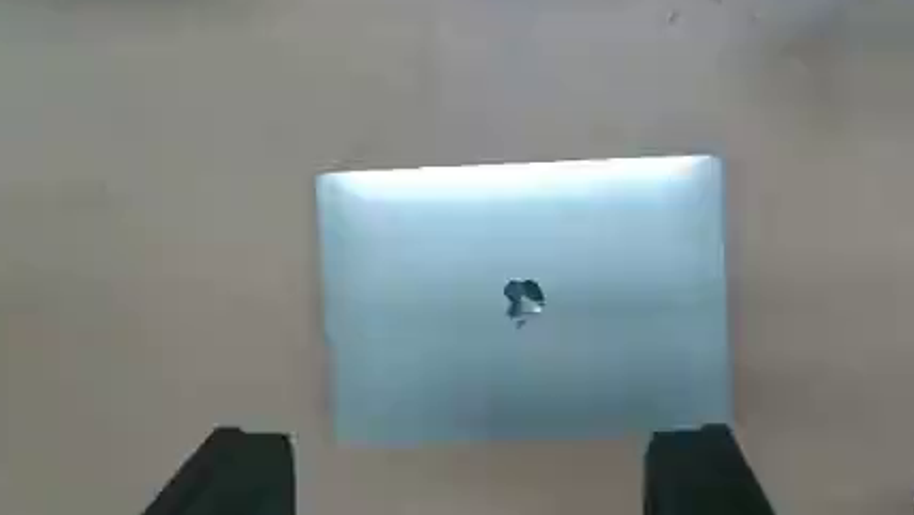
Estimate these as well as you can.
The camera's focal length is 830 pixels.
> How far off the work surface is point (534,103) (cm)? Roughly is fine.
0 cm
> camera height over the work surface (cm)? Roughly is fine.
63 cm
